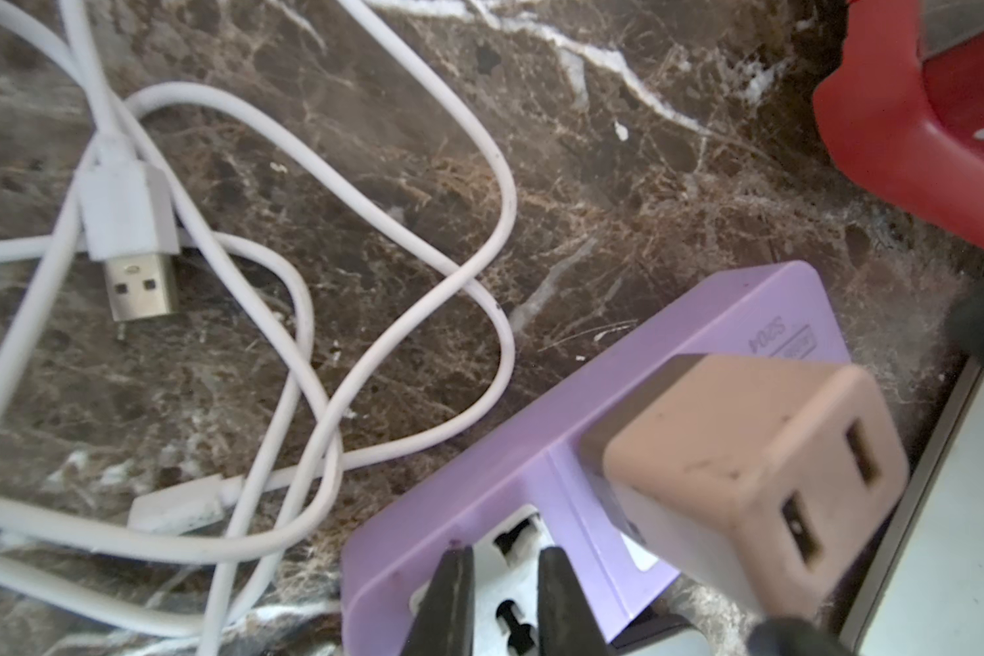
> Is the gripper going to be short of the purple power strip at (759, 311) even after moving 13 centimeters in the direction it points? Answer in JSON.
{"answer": false}
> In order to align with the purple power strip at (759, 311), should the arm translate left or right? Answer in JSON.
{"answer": "right"}
